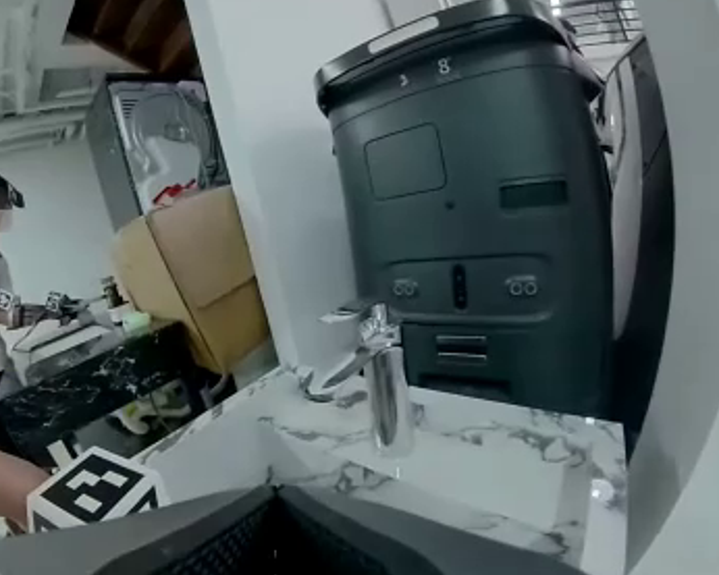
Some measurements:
Q: For this image, determine the depth of the spot at (447, 434). Report lengths in cm. Digits only.
A: 33.4
Q: For this image, determine the depth of the spot at (345, 339). Report lengths in cm. Digits only.
A: 99.7
Q: For this image, determine the depth of the spot at (86, 90). Report lengths in cm. Digits only.
A: 186.9
Q: For this image, determine the depth of the spot at (240, 96). Report lengths in cm. Digits only.
A: 68.7
